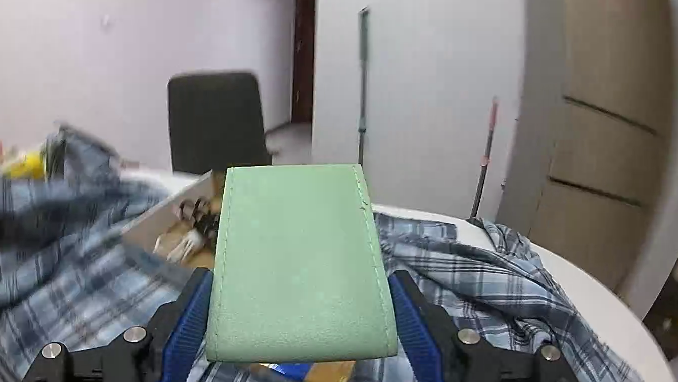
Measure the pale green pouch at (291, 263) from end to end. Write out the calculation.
Actual size ~ 6.8 cm
Edges: (215, 265), (382, 262)
Size in pixels = sqrt((382 - 215)**2 + (265 - 262)**2) = 167 px
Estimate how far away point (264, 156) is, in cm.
131.5
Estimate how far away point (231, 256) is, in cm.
12.2
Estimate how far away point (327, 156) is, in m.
1.52
